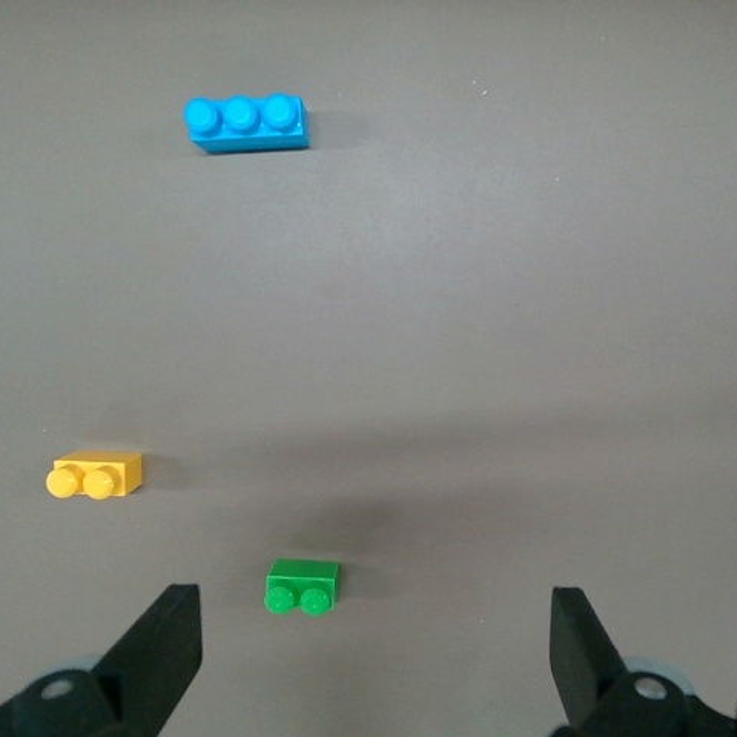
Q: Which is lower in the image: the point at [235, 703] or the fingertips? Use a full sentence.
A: The point at [235, 703] is lower in the image.
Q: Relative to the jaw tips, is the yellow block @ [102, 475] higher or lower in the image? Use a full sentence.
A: The yellow block @ [102, 475] is higher in the image.
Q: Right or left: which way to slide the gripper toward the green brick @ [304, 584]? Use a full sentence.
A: Compared with the jaws, the green brick @ [304, 584] is off to the left.
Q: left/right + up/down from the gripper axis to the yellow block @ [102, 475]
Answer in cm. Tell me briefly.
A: You'd move 26.4 centimetres left and 5.6 centimetres down.
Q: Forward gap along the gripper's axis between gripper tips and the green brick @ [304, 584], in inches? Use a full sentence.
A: The approach depth from the fingertips to the green brick @ [304, 584] is about 14.4 inches.
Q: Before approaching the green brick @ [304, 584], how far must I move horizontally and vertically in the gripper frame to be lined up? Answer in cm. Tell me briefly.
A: You'd move 9.2 centimetres left and 16.1 centimetres down.
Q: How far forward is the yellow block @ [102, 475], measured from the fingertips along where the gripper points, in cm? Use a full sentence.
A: To be level with the yellow block @ [102, 475], the gripper must still advance 34.7 centimetres.
